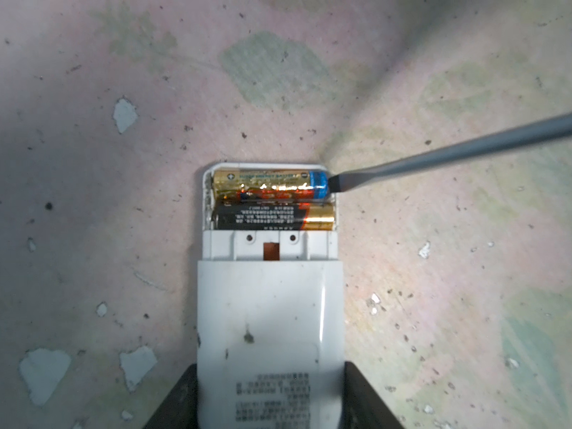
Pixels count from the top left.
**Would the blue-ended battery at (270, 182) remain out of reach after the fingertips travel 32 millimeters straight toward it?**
yep

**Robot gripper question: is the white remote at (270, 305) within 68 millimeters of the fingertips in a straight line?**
yep

